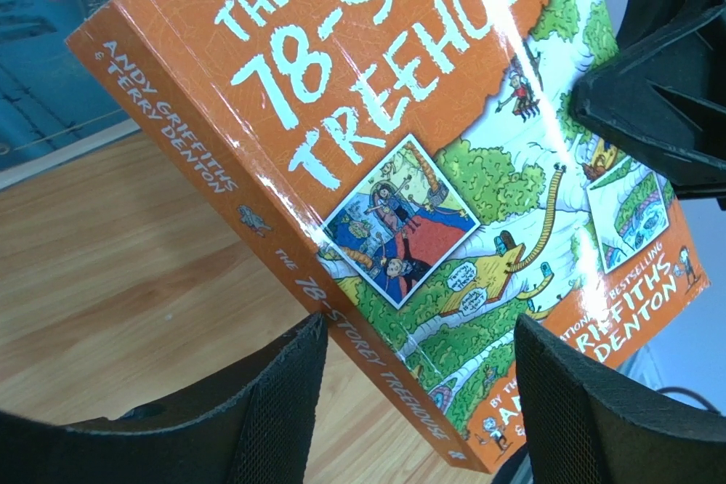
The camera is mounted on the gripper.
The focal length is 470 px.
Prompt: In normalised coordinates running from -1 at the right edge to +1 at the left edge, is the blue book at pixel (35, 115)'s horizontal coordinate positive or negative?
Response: positive

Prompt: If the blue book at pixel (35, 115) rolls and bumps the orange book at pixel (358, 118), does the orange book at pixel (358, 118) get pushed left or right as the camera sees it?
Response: right

